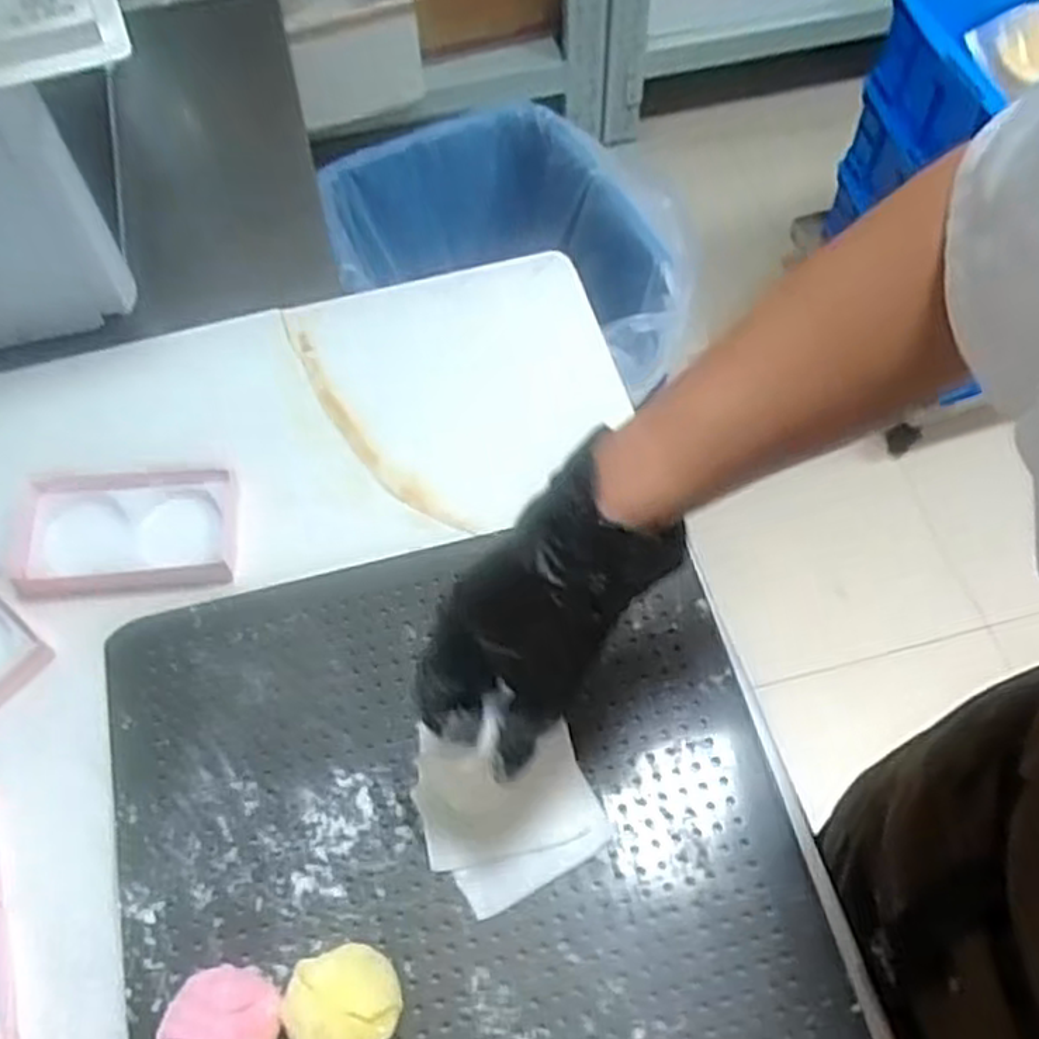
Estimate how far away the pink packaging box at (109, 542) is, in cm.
66.0
